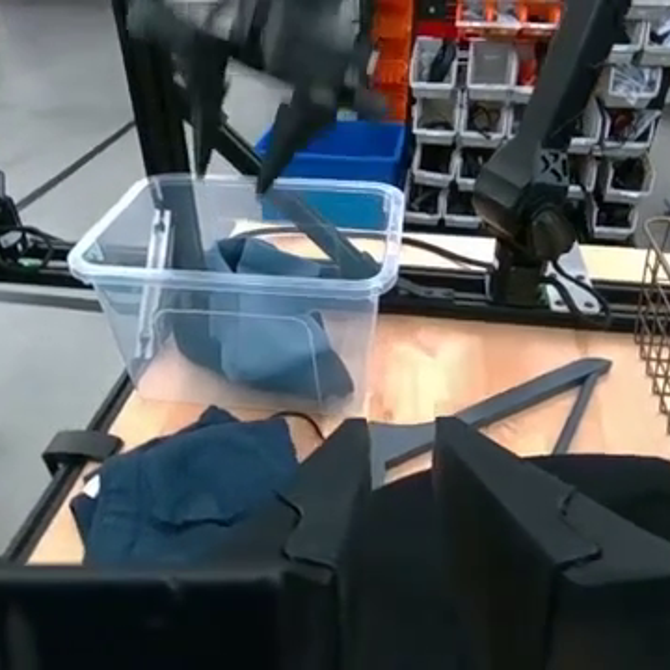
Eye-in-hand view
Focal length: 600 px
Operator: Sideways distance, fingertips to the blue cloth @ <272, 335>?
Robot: left: 6.5 cm
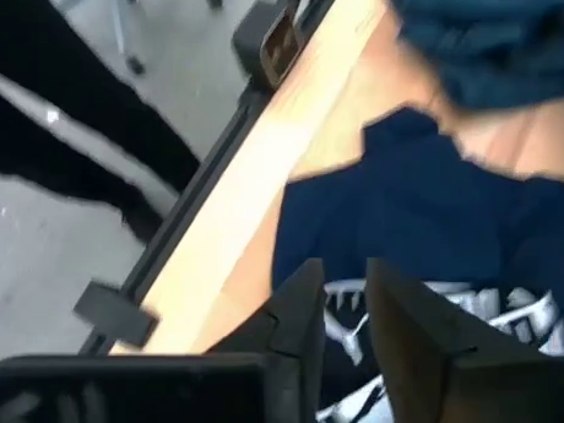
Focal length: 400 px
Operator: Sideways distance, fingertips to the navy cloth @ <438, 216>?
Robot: right: 7.0 cm
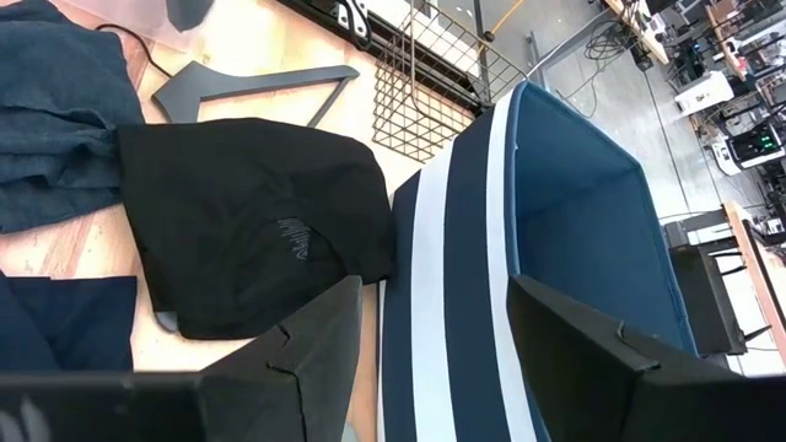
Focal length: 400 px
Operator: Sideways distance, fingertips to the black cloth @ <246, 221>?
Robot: left: 15.6 cm
